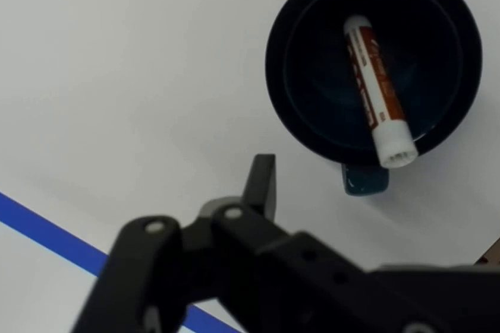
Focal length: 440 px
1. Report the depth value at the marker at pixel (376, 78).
Roughly 216 mm.
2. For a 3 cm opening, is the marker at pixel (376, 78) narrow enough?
Yes.
